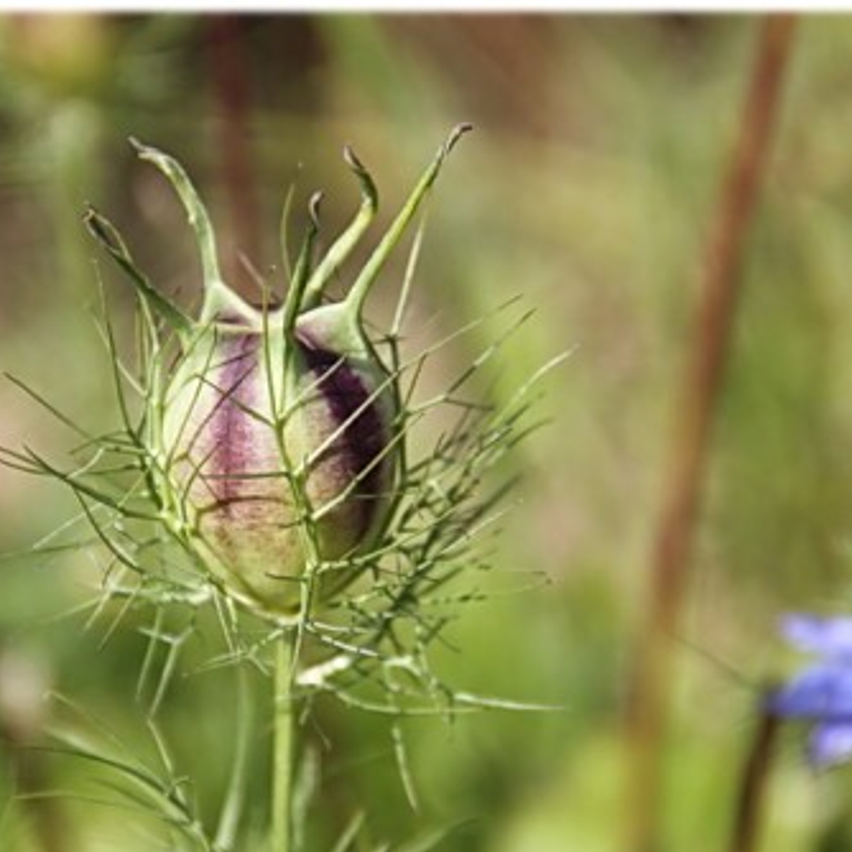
Please report the distance between the lens and the slender plant stem @ column 695, row 429.
Answer:
Roughly 44.1 cm
Estimate depth: the purple and green seed capsule @ column 279, row 411.
Answer:
Roughly 29.0 cm
What's the z-distance of the surface at column 14, row 72 from the camera?
Answer:
Roughly 44.1 cm
What's the z-distance of the surface at column 475, row 786 from the camera?
Answer:
Roughly 47.8 cm
Can you measure the slender plant stem @ column 695, row 429 to the purple and green seed capsule @ column 279, row 411?
Answer:
Roughly 16.0 cm
How far is the surface at column 779, row 491 from me, looking through this camera?
Answer:
Roughly 53.1 cm
What's the depth to the surface at column 804, row 411?
Answer:
Roughly 52.8 cm
Using depth, how far is the surface at column 475, row 786 from the surface at column 804, row 411?
Answer:
Roughly 9.0 cm
